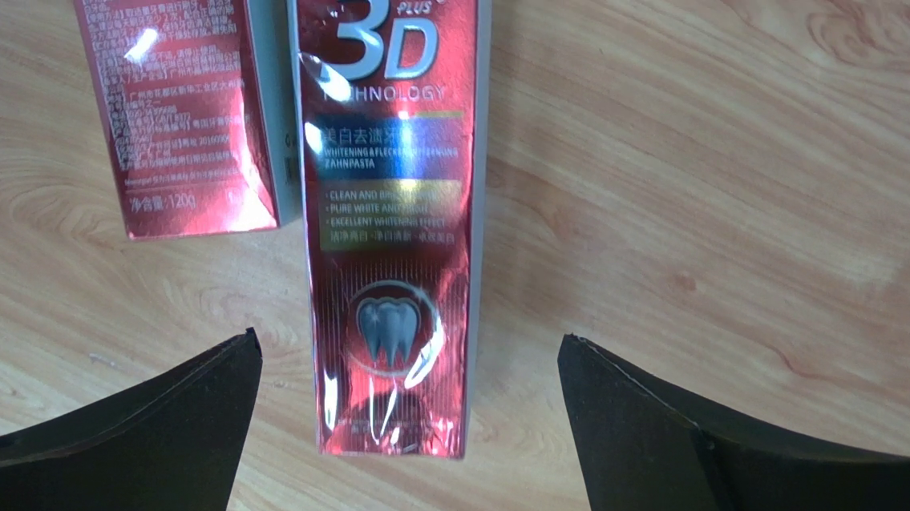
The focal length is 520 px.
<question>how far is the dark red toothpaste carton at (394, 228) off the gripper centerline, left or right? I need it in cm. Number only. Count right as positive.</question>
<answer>-0.4</answer>
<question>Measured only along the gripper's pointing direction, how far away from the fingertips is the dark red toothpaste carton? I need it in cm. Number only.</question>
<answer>4.1</answer>
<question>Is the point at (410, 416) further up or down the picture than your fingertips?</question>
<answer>down</answer>
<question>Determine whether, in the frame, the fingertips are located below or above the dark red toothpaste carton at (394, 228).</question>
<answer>below</answer>
